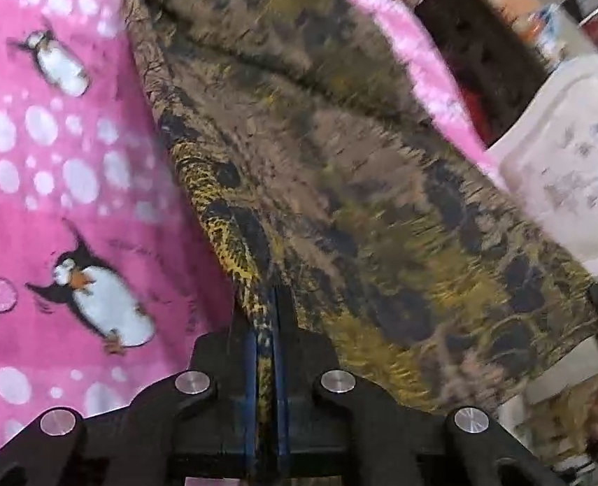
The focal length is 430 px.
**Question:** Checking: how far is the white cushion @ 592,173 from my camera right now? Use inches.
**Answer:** 30.4 inches

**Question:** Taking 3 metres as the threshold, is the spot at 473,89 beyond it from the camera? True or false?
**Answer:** false

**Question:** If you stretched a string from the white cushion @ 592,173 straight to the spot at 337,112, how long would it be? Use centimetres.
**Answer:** 71.4 centimetres

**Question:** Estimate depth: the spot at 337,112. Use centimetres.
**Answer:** 39.7 centimetres

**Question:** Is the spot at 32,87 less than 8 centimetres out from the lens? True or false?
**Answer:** false

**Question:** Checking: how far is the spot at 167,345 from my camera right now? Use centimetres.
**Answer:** 17.6 centimetres

